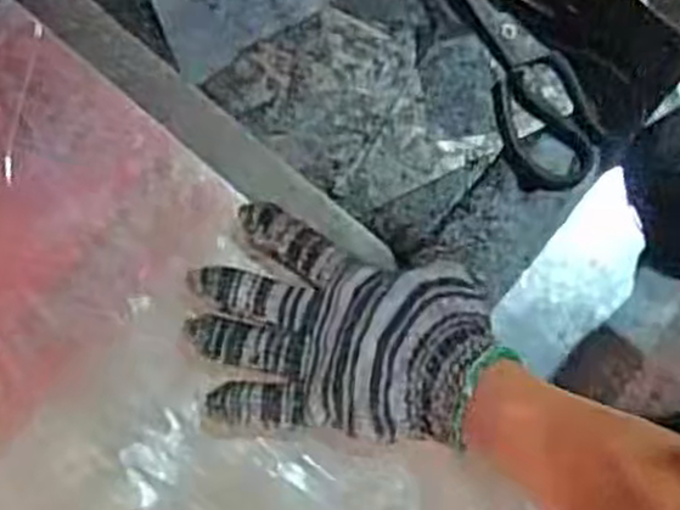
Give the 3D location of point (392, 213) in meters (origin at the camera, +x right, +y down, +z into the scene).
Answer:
(0.037, -0.030, 0.663)

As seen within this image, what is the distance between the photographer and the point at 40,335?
1.869 feet

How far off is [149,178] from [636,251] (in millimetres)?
991

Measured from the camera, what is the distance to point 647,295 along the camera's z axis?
54.33 inches

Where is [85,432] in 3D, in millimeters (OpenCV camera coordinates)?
(-150, 104, 559)

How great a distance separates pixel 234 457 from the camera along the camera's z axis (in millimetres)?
550

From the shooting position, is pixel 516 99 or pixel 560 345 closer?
pixel 516 99

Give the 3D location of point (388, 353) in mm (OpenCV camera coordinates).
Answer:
(28, 56, 529)

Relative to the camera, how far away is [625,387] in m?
1.36

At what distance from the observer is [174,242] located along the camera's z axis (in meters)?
0.58

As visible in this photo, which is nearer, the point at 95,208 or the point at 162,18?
the point at 95,208

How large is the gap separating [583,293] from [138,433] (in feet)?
3.19

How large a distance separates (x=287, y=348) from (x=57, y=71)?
0.765ft

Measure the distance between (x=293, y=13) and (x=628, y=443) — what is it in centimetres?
42.0

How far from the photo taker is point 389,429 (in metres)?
0.53

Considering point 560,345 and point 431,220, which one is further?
point 560,345

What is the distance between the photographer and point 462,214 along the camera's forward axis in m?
0.67

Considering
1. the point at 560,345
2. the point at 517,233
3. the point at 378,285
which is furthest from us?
the point at 560,345

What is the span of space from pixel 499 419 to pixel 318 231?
171 millimetres

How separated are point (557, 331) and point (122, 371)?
94.4 centimetres

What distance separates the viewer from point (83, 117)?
0.59 meters

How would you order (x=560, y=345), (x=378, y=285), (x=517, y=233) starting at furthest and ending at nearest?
(x=560, y=345)
(x=517, y=233)
(x=378, y=285)

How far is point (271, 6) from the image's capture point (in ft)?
2.27
